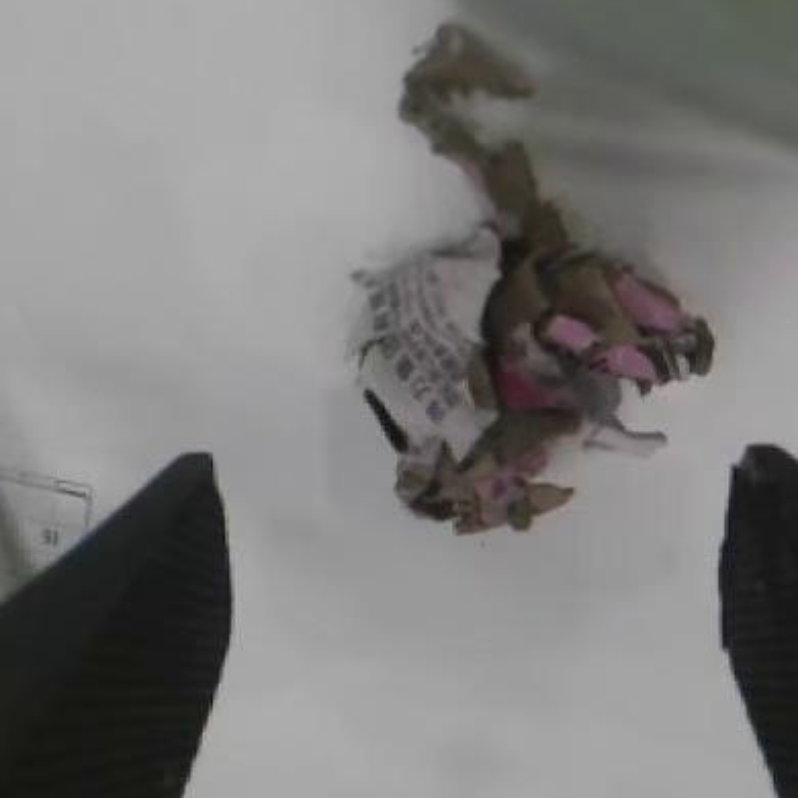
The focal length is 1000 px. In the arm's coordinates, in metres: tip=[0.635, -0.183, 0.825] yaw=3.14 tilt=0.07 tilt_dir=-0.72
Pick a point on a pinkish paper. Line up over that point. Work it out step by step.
Pinkish paper: pixel (526, 357)
Where the gripper would land: (471, 439)
Offset right in the image ≈ 0.007 m
Offset up in the image ≈ 0.009 m
Image right, in the arm's axes = (cos(yaw), sin(yaw)) = (cos(3.14), sin(3.14)) = (-1.000, 0.002)
Image up, in the arm's axes = (-sin(yaw), cos(yaw)) = (-0.002, -1.000)
Move = offset right × image right + offset up × image up = 0.007 × (-1.000, 0.002) + 0.009 × (-0.002, -1.000) = (-0.007, -0.009) m
Target = tip + move = (0.635, -0.183) + (-0.007, -0.009) = (0.628, -0.192) m
Distance to move = √((-0.007)² + (-0.009)²) = 0.011 m
Lined up already (within 0.02 m)? 0.011 < 0.02, so yes
